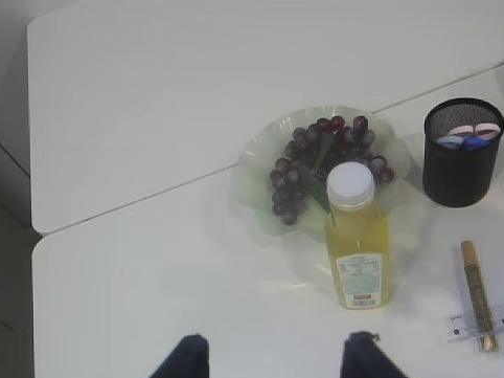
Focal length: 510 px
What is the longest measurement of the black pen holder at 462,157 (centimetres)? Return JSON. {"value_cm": 12.7}
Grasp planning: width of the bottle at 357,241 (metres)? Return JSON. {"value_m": 0.060}
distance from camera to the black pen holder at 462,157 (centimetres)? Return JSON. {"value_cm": 55.5}
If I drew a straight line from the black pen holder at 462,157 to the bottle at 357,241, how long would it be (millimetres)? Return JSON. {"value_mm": 176}
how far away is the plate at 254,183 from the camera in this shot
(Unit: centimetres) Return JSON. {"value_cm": 67.6}
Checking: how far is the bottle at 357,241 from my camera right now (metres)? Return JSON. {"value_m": 0.473}
